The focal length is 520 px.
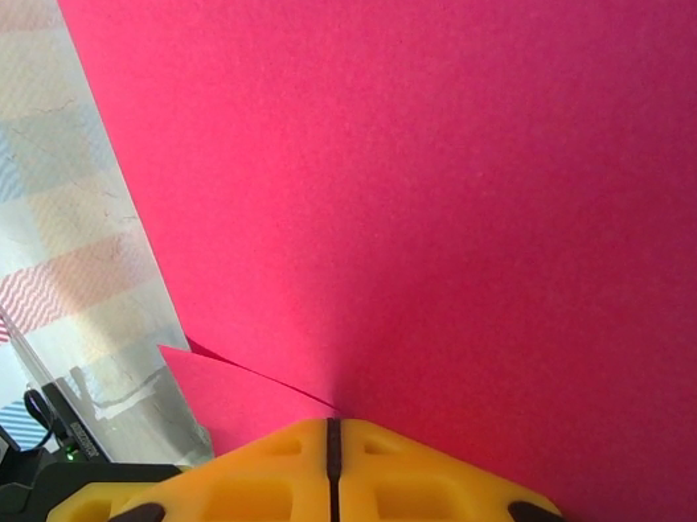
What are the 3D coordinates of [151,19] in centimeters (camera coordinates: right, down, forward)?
(-2.8, -3.4, 7.1)

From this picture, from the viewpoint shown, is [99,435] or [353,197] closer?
[353,197]

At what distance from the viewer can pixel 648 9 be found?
1.46 inches

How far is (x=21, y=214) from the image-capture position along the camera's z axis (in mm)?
247

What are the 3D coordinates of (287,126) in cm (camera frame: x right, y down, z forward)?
(-0.8, -1.7, 6.6)

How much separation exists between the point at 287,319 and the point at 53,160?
4.97 inches

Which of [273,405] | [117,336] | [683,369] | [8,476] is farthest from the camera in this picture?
[117,336]

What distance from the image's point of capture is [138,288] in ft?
0.508

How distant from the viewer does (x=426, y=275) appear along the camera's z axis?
6.3 cm

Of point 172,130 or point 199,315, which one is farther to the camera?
point 199,315

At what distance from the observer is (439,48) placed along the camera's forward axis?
1.87 inches

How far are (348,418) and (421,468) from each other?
0.022 m

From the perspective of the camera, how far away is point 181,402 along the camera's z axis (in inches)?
6.71

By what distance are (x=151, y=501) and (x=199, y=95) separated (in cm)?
5.4

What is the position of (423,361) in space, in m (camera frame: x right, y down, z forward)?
(0.010, 0.013, 0.070)

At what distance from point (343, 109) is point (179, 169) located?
1.56 inches

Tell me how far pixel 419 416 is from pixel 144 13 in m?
0.070

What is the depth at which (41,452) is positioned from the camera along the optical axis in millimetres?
179

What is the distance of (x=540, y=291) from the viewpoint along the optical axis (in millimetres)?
53

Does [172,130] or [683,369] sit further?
[172,130]

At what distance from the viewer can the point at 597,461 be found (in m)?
0.058

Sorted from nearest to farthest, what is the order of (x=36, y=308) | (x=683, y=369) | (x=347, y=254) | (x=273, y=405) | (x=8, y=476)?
1. (x=683, y=369)
2. (x=347, y=254)
3. (x=273, y=405)
4. (x=8, y=476)
5. (x=36, y=308)
